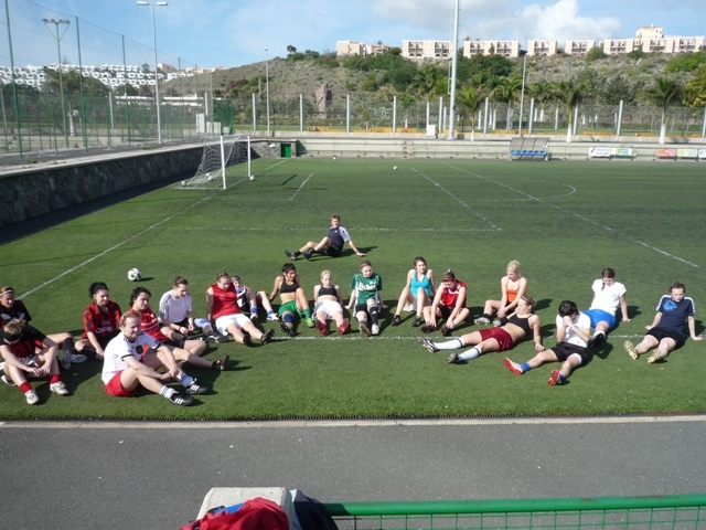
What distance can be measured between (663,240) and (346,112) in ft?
142

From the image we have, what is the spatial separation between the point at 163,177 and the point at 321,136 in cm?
2702

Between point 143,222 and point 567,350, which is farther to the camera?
point 143,222

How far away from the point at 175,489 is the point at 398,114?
54115 mm

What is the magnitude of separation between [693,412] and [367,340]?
13.8ft

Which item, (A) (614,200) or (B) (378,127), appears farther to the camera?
(B) (378,127)

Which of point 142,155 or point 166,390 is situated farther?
point 142,155

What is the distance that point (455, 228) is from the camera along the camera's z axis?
17.5m

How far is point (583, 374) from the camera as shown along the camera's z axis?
759 centimetres

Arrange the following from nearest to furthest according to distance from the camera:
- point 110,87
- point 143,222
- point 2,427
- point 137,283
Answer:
point 2,427 → point 137,283 → point 143,222 → point 110,87

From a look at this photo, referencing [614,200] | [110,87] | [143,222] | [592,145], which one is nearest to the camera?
[143,222]

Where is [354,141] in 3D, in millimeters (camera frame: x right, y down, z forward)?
(138, -10292, 49656)

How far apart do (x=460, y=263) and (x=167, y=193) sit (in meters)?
15.1

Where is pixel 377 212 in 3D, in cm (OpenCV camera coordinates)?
(85, -179, 2027)

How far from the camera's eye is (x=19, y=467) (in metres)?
5.49

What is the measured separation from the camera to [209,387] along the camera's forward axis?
7.21 m

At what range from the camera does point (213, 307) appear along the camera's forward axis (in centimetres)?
907

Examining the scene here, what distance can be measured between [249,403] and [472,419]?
2.48 meters

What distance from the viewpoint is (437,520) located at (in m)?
4.83

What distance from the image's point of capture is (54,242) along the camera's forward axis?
15016 millimetres

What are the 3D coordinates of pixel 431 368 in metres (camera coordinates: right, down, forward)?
(1.03, 1.35, 7.75)

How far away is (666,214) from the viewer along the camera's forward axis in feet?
66.1

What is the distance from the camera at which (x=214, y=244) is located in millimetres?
15109
